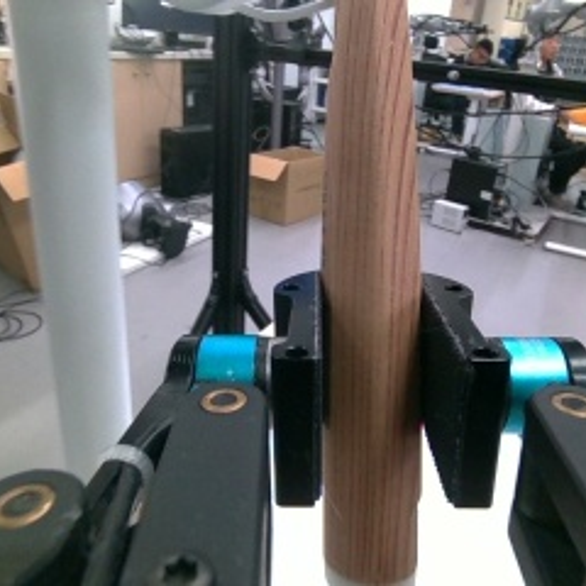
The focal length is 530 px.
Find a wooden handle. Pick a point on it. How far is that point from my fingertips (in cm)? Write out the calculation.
Where the fingertips would meet: at (362, 328), depth: about 11.4 cm
Wooden handle: at (369, 264), depth: about 9.3 cm
Ahead = object depth - fingertip depth = 9.3 - 11.4 = -2.1 cm
Right of the fingertips: about 0.0 cm
Down from the fingertips: about -1.2 cm
Straight-line distance = sqrt(ahead^2 + right^2 + down^2) = sqrt((-2.1)^2 + 0.0^2 + (-1.2)^2) = 2.4 cm
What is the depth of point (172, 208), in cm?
271.2
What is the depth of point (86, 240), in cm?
12.6
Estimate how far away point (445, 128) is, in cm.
444.2
